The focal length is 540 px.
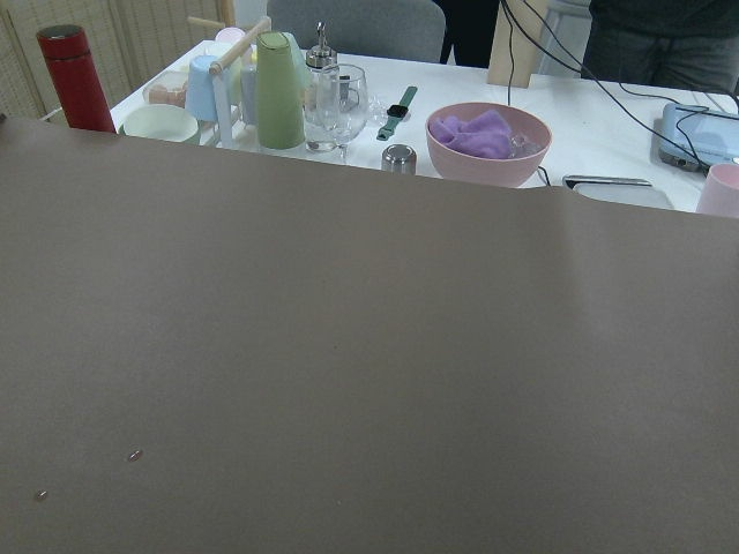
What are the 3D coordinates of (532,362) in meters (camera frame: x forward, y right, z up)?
(0.490, 0.148, -0.076)

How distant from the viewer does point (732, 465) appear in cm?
41.8

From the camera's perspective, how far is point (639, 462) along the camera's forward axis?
0.419 metres

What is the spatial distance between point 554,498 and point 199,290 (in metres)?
0.377

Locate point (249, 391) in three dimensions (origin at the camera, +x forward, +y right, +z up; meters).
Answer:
(0.458, -0.102, -0.095)

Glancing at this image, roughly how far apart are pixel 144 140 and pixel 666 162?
0.882m

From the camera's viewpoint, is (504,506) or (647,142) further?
(647,142)

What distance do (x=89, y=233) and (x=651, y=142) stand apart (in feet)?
3.222

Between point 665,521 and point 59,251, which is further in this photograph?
point 59,251

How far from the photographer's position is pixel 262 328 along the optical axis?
1.678 feet

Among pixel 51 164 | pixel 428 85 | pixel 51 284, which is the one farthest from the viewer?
pixel 428 85

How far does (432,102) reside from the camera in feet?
3.716

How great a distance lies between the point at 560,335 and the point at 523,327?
35 millimetres

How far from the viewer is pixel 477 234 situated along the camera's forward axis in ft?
2.062

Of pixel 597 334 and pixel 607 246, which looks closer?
pixel 597 334

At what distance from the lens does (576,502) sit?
394mm

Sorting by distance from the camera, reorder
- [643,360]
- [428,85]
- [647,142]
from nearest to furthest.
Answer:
[643,360] < [647,142] < [428,85]

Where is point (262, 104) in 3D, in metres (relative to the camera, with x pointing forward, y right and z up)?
(0.756, -0.151, 0.248)

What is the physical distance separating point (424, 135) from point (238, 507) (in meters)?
0.793

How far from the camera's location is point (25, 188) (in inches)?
26.46

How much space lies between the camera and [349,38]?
1341mm

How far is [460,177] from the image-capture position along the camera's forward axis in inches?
31.42

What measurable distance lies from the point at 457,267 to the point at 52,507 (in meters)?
0.419
